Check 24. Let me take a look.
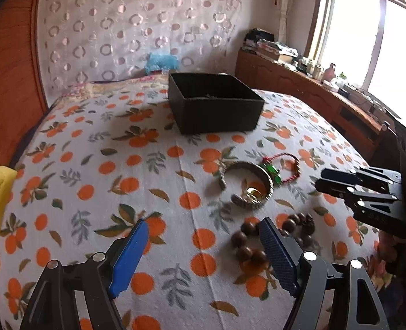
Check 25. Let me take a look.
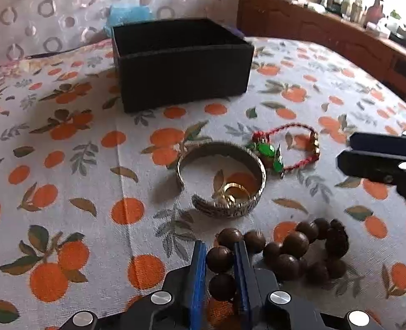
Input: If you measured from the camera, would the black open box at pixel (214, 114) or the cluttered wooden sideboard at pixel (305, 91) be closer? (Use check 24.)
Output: black open box
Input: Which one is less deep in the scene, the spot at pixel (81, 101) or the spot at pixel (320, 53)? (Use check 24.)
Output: spot at pixel (81, 101)
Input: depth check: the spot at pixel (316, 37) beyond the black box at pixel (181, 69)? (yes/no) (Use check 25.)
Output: yes
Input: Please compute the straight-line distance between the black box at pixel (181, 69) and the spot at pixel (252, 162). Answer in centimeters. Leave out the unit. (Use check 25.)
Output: 11
